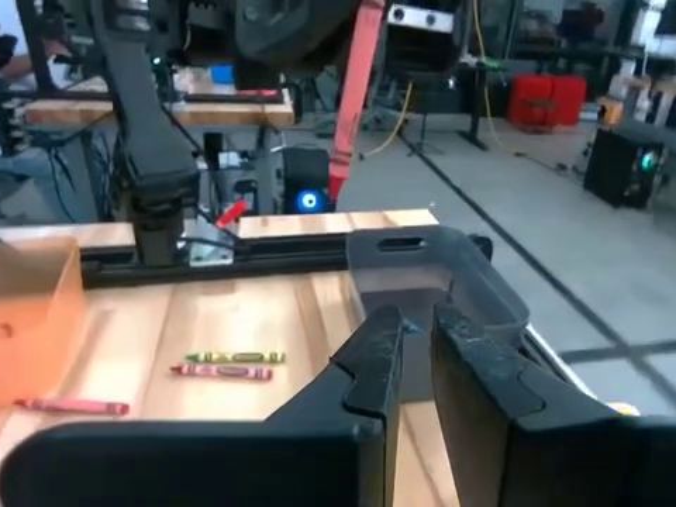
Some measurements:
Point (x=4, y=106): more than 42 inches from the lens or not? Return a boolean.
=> true
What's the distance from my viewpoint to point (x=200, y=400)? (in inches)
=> 15.9 inches
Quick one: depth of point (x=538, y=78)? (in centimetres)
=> 444.1 centimetres
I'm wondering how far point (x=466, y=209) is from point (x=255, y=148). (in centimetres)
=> 187.1 centimetres
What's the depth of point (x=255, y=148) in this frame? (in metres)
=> 1.533 metres
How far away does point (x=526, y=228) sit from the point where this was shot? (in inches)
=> 109.1 inches
